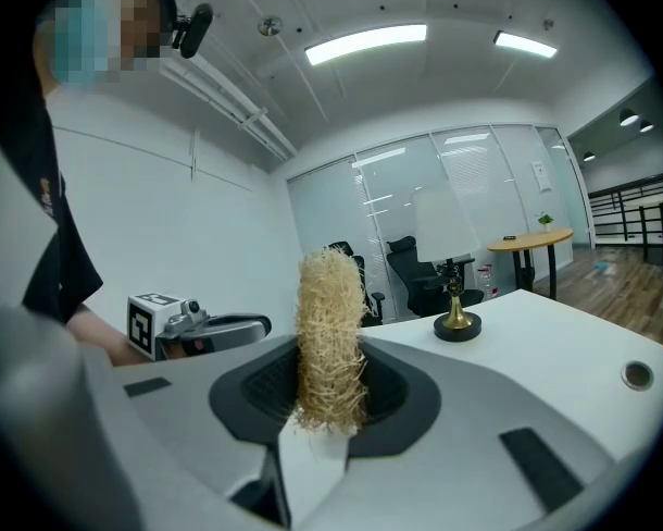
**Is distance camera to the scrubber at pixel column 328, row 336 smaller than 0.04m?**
nope

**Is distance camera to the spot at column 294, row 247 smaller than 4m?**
yep

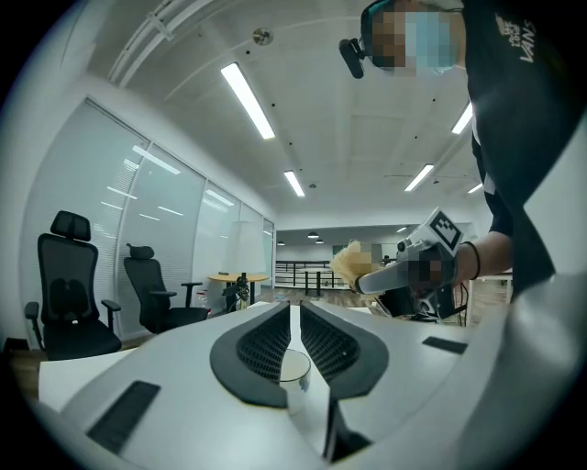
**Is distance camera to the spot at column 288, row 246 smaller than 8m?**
yep

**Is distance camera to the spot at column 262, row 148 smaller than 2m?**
nope

